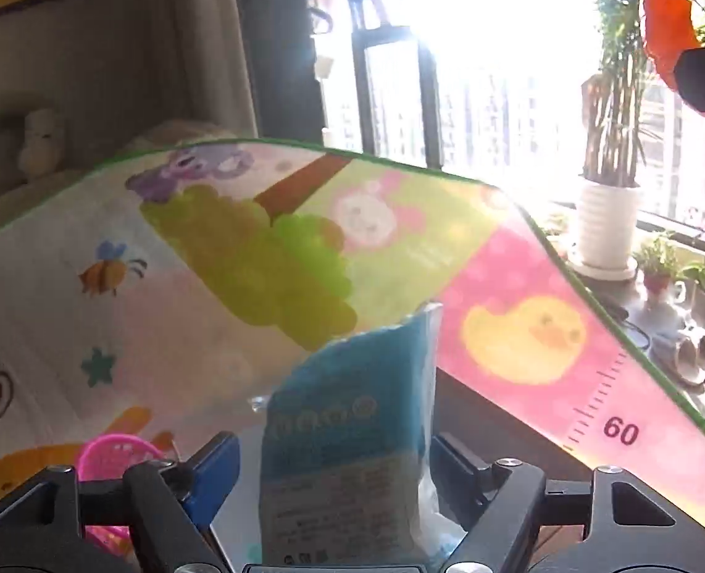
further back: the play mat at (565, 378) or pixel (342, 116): pixel (342, 116)
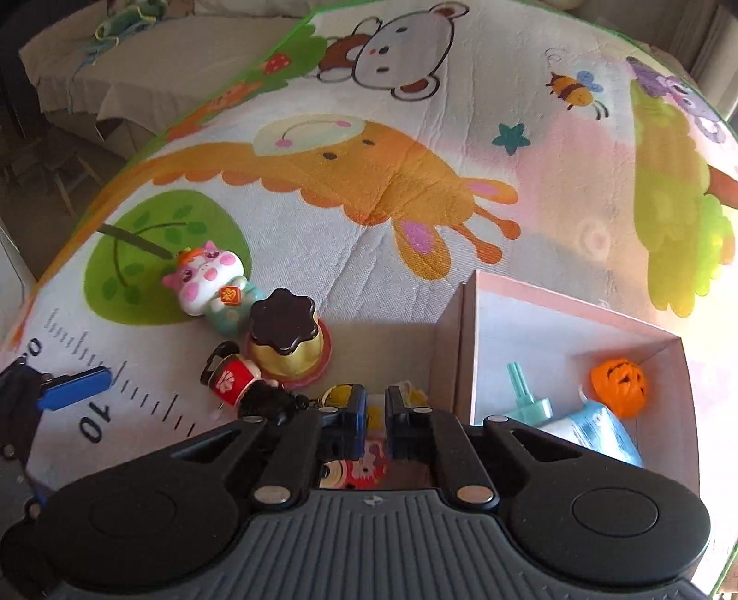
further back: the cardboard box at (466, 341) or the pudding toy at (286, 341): the pudding toy
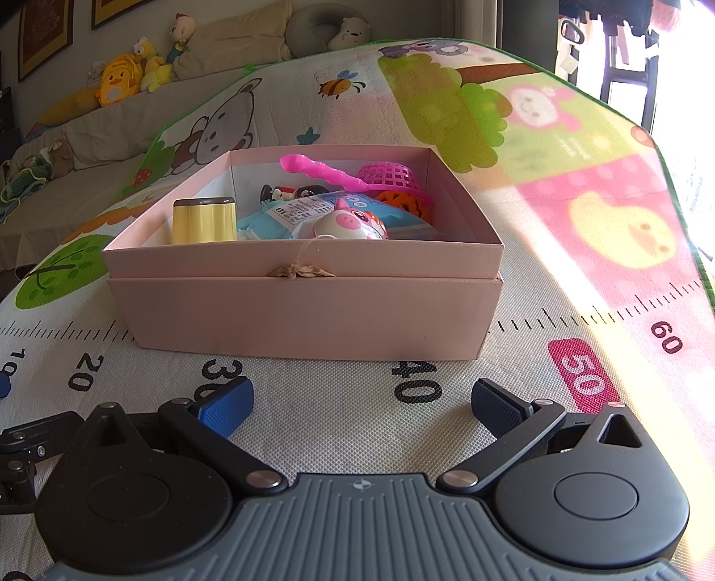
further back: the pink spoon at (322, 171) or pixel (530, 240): pixel (530, 240)
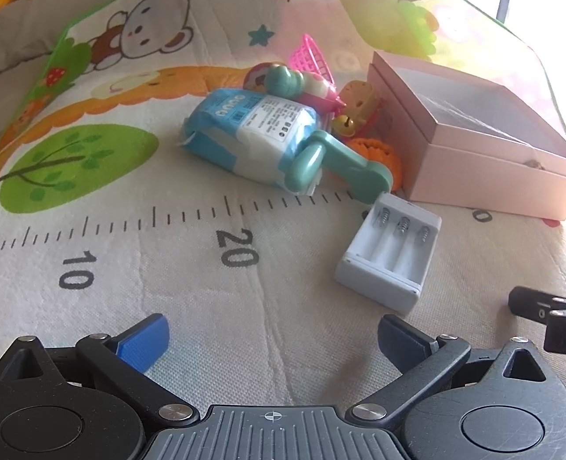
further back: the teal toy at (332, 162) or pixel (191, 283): the teal toy at (332, 162)
